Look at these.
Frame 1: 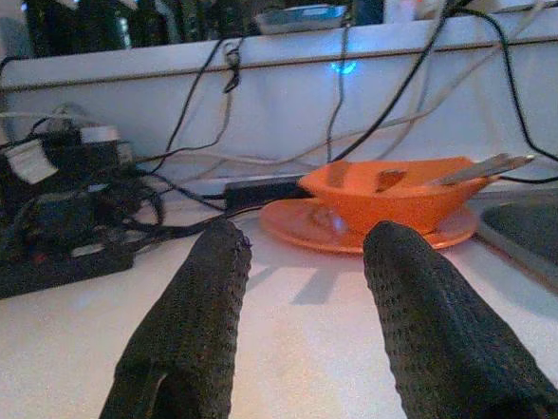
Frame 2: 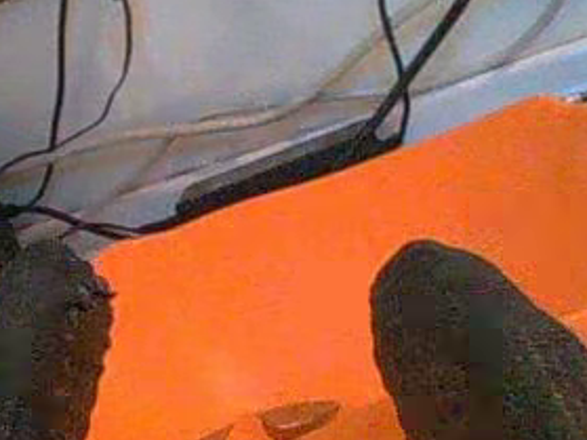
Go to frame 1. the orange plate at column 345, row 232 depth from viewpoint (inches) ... 15.2
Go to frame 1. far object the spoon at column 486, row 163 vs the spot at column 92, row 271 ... spot at column 92, row 271
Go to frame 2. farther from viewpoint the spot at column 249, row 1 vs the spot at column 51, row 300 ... spot at column 249, row 1
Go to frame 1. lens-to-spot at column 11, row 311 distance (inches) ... 11.5
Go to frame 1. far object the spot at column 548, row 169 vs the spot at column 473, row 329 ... spot at column 548, row 169
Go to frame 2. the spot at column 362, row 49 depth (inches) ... 21.0
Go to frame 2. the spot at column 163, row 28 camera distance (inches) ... 22.3
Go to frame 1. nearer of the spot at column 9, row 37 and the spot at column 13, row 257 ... spot at column 13, row 257
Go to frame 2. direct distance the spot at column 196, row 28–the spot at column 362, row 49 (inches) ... 4.4
